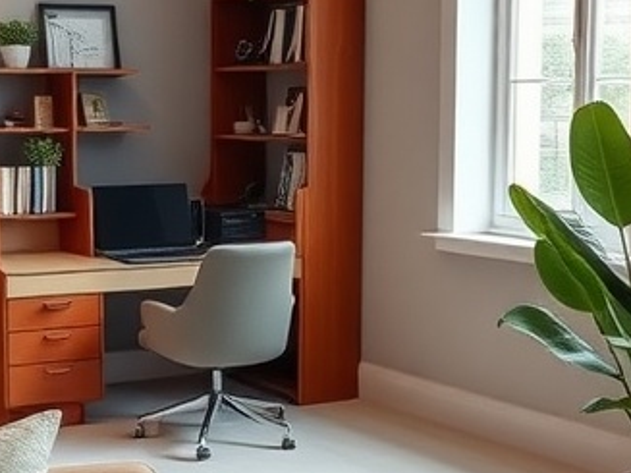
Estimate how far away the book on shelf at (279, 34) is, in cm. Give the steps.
Edge pixels: (283, 6), (279, 65)
True size ~ 25.5 cm
Size in the image = sqrt((283 - 279)**2 + (65 - 6)**2) = 59 px
Focal length ~ 1400 px
Depth = focal length * true size / size in the image = 1400 * 25.5 / 59 = 605.1 cm
